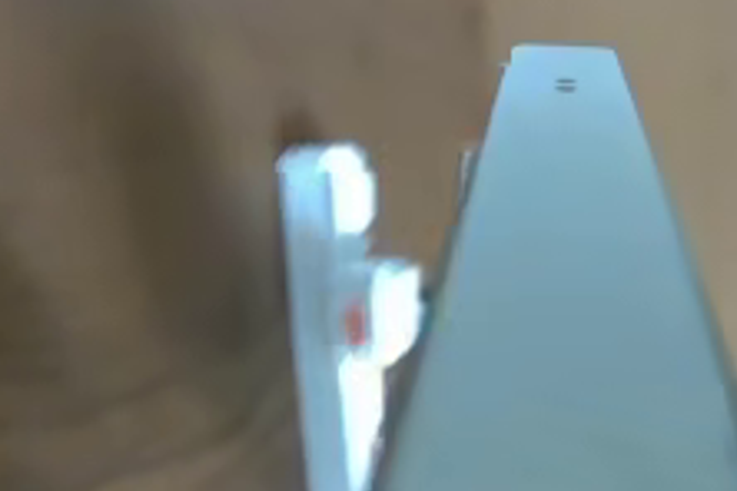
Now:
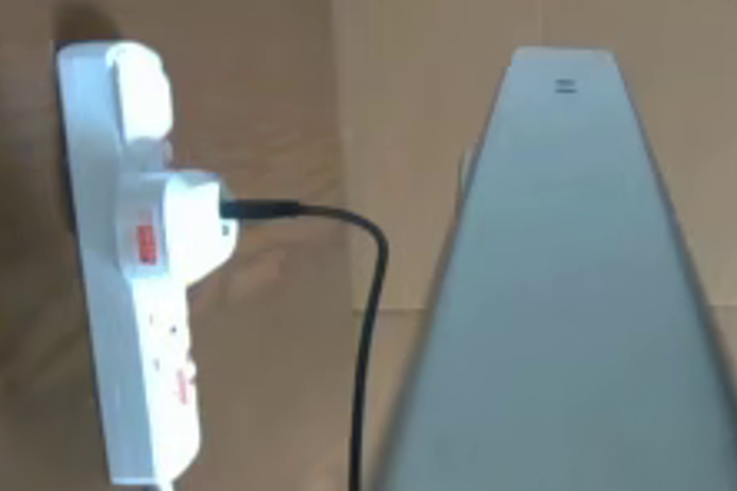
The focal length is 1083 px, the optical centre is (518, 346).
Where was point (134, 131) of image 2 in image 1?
[342, 226]
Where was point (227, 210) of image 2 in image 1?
[421, 296]
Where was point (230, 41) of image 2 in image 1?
[407, 141]
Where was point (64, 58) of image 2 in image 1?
[283, 165]
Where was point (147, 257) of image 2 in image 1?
[356, 339]
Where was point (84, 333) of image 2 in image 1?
[295, 410]
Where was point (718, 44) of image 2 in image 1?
out of view
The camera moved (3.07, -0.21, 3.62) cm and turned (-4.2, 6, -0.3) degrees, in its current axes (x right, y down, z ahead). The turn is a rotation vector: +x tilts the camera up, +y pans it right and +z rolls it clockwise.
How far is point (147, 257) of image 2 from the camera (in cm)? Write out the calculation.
In image 1: (356, 339)
Lens distortion: small
With the camera's turn undone = (356, 339) rotated by (4.2, -6, 0.3) degrees = (237, 257)
Disparity in x = 237 − 147 = 90 px
Pixels from centre = 237 − 518 = -281 px
Depth = (focal length × move right − pixels from centre × move ahead) ÷ disparity = (1083 × 3.07 − (-281) × 3.62) ÷ 90 = (3324.81 − (-1017.22)) ÷ 90 = 4342.03 ÷ 90 = 48.2 cm
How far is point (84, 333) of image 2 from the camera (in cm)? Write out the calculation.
In image 1: (295, 410)
Lens distortion: small
With the camera's turn undone = (295, 410) rotated by (4.2, -6, 0.3) degrees = (174, 330)
Disparity in x = 174 − 84 = 90 px
Pixels from centre = 174 − 518 = -344 px
Depth = (focal length × move right − pixels from centre × move ahead) ÷ disparity = (1083 × 3.07 − (-344) × 3.62) ÷ 90 = (3324.81 − (-1245.28)) ÷ 90 = 4570.09 ÷ 90 = 50.8 cm
